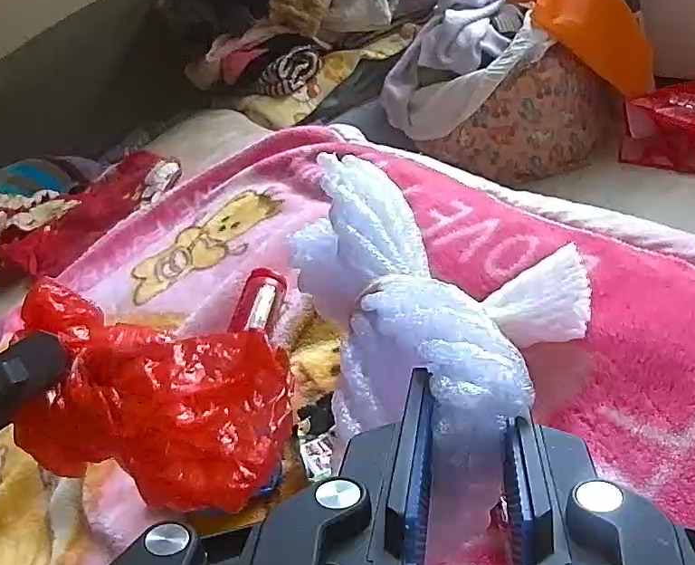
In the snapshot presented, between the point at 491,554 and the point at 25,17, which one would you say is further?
the point at 25,17

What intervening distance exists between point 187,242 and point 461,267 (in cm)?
44.1

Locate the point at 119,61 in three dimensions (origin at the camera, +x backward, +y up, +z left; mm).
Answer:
(-1978, 848, 954)

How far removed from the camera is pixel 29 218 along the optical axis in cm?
122.3

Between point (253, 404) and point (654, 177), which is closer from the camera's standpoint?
point (253, 404)

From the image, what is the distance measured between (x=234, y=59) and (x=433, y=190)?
4.682 feet

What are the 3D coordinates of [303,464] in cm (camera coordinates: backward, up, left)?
(-26.8, -9.0, 2.4)

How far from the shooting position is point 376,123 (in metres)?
1.644

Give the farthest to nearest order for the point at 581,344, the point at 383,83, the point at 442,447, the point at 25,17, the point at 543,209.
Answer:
the point at 25,17 → the point at 383,83 → the point at 543,209 → the point at 581,344 → the point at 442,447

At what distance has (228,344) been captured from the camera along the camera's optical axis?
175 mm

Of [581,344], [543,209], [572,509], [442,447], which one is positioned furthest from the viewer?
[543,209]

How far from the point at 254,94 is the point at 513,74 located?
821 mm

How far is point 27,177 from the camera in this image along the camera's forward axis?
142.5cm

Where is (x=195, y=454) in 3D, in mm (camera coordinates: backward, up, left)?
(-158, -51, 47)

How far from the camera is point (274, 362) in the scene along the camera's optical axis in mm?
171

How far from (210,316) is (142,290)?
0.733 ft

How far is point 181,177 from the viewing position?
105.0 cm

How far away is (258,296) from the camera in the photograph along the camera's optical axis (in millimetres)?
412

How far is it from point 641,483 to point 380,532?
0.167 metres

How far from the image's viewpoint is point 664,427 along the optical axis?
0.667 ft

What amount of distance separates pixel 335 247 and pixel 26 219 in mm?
1319

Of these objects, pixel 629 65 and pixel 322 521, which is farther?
pixel 629 65

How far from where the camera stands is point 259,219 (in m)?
0.609
